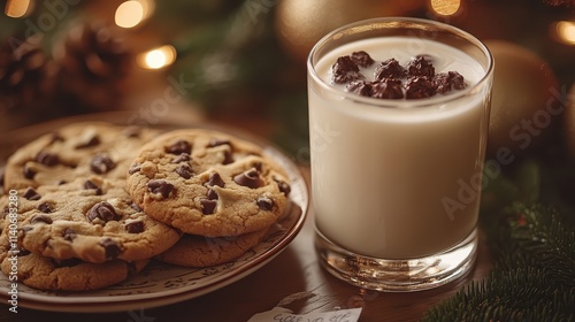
As far as I can tell, the chocolate chip cookie at 89,222 is 519 mm from the camera.
The glass of milk at 399,158 and the glass rim at 401,101 sit about 30 mm from each other.
The distance from the camera to the pine cone at 93,67 comes out to 693 mm.
From the pine cone at 93,67 to the spot at pixel 544,47 it is 267 mm.
